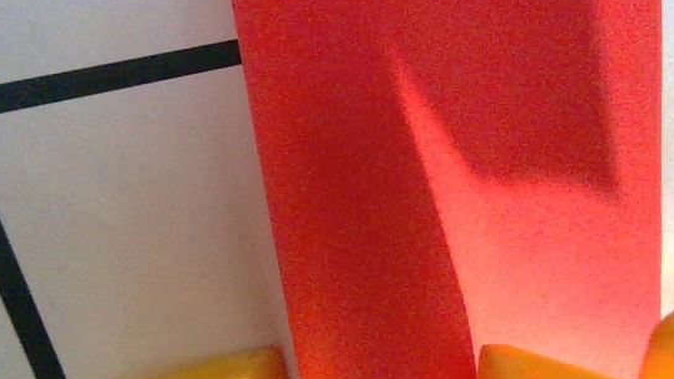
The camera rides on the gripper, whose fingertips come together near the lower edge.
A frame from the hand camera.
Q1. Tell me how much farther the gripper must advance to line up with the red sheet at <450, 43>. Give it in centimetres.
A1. I'd say 2.2cm.

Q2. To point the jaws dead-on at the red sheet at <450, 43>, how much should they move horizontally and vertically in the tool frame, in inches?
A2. It's 0.5in right and 2.2in up in the gripper's frame.

